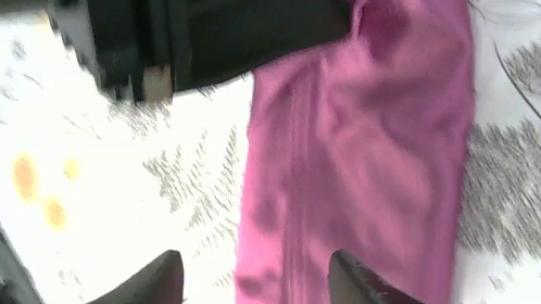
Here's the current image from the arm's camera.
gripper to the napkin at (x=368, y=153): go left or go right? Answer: Right, as far as I can tell.
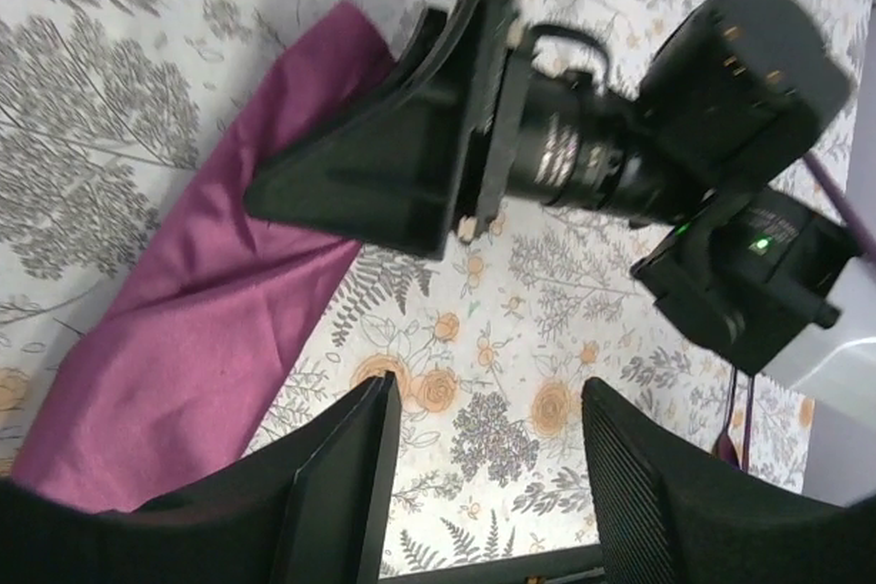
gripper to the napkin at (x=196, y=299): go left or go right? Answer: Left, as far as I can tell.
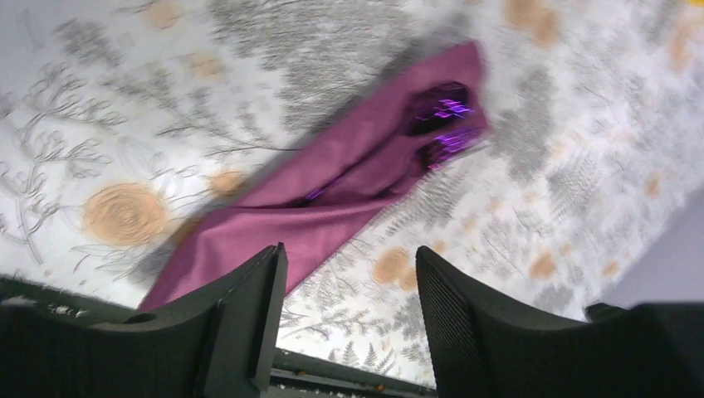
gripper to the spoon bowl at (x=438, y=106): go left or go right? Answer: Right, as far as I can tell.
